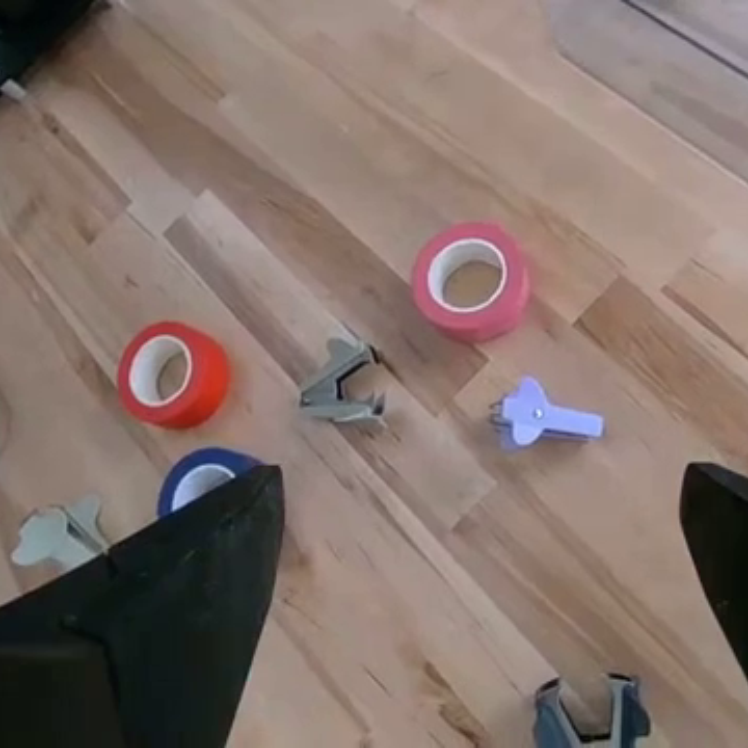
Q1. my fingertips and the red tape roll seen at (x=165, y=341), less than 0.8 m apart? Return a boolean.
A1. True

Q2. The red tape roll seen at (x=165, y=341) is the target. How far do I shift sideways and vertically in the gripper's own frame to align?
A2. Left by 0.171 m, then down by 0.068 m

